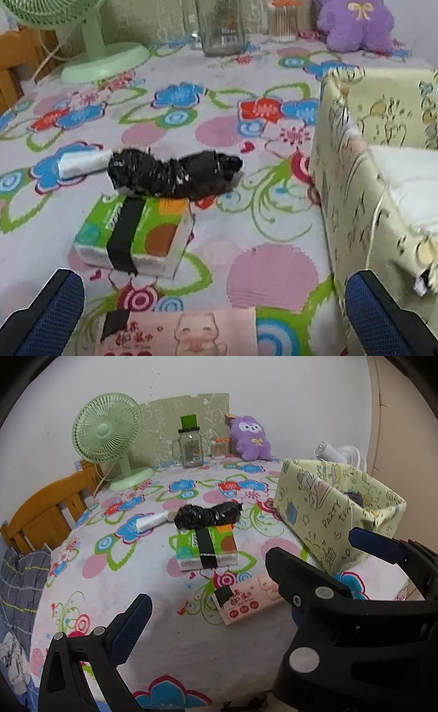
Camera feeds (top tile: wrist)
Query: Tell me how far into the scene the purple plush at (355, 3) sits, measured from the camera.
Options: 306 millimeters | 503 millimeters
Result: 503 millimeters
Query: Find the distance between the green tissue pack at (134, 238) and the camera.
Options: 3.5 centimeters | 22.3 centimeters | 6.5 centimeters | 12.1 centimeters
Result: 22.3 centimeters
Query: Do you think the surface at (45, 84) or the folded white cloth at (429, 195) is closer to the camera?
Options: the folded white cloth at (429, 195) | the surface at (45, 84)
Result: the folded white cloth at (429, 195)
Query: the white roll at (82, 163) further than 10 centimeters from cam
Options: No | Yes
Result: Yes
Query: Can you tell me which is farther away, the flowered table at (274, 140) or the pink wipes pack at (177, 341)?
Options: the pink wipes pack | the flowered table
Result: the flowered table
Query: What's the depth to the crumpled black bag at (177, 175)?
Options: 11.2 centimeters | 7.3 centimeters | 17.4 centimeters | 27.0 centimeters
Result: 27.0 centimeters
